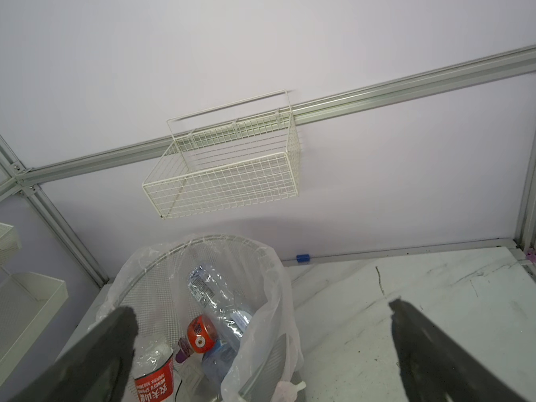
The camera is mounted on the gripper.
[request] is the gripper right of the bagged bin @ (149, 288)
Answer yes or no.
[reply] Yes
[request] What is the remaining forward travel for the fingers to reach the bagged bin? Roughly is fine.
[reply] Roughly 25 cm
